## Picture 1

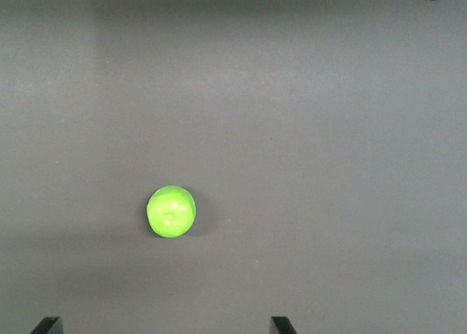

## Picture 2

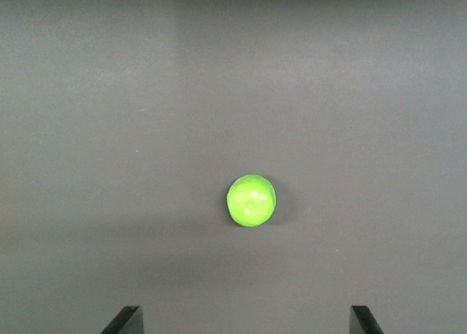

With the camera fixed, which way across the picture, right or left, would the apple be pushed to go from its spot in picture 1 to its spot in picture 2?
right
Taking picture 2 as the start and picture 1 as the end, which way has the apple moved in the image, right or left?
left
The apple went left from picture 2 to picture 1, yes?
yes
